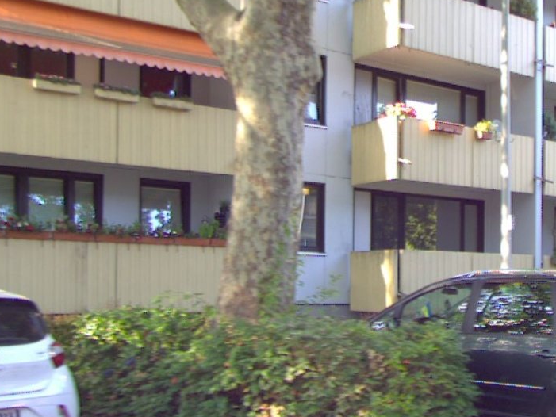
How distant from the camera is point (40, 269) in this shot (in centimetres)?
1460

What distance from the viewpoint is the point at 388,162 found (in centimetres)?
1662

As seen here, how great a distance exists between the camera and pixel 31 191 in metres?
16.6

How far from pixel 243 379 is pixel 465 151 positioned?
12.1 meters

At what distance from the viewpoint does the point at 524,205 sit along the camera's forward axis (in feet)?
62.0

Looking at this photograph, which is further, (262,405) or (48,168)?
(48,168)

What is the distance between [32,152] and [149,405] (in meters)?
8.24

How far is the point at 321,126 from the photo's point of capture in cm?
1782

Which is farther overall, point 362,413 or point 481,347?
point 481,347

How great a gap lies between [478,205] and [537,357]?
13258mm

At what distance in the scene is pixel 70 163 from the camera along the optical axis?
15.0 meters

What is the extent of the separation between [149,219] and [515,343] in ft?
38.1

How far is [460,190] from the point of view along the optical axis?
19.6 meters

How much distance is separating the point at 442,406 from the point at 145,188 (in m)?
12.2

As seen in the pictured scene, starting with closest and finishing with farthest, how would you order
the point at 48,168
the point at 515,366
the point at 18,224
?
1. the point at 515,366
2. the point at 18,224
3. the point at 48,168

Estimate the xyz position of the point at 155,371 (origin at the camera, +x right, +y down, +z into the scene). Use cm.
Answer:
(-121, 156, 779)

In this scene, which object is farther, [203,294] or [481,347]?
[203,294]

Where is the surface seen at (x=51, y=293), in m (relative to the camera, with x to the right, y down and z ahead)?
(-4.11, 1.51, 14.63)

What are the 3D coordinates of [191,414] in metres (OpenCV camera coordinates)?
(-0.81, 1.88, 7.38)

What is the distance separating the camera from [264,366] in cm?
674

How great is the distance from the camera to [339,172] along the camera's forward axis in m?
18.0

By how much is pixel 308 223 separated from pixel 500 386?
11.8 metres

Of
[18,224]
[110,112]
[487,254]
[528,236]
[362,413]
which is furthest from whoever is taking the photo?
[487,254]
